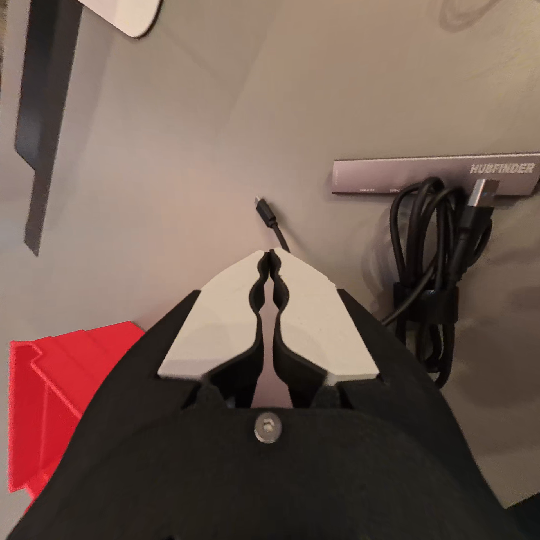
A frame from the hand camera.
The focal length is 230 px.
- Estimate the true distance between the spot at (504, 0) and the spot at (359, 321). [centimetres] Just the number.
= 19.0
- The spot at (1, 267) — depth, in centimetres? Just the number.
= 44.7
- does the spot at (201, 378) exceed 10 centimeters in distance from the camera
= No
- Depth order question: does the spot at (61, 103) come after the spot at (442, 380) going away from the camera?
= Yes
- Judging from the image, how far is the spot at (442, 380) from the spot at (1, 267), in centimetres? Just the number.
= 71.1
